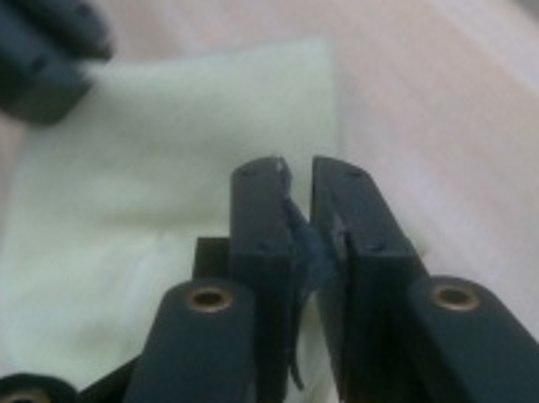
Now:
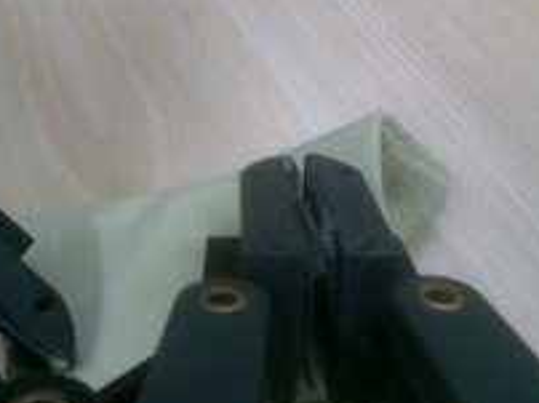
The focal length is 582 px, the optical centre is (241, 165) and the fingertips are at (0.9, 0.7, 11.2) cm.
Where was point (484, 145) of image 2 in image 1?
[424, 188]
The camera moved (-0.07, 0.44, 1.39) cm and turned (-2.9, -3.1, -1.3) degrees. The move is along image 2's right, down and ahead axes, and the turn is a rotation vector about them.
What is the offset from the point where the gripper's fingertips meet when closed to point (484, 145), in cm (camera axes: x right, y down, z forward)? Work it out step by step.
Same point in image 1: (424, 188)
Lens distortion: small
Corrected for the turn = (424, 188) rotated by (2.9, 3.1, 1.3) degrees = (459, 163)
Shift in x = 459 - 484 = -25 px
Pixels from centre = 459 - 241 = 218 px
Depth = (focal length * move right - pixels from centre * move ahead) / shift = (582 * (-0.07) - 218 * 1.39) / (-25) = (-40.74 - 303.02) / (-25) = -343.76 / (-25) = 13.8 cm
Right of the camera = (x - centre x) * depth / focal length = (484 - 241) * 13.8 / 582 = 5.8 cm
Down from the camera = (y - centre y) * depth / focal length = (145 - 165) * 13.8 / 582 = -0.5 cm
Offset = (right, down, depth) - fingertips = (5.8, -0.5, 13.8) - (0.9, 0.7, 11.2) = (4.9, -1.2, 2.6) cm
Between the fingers? no
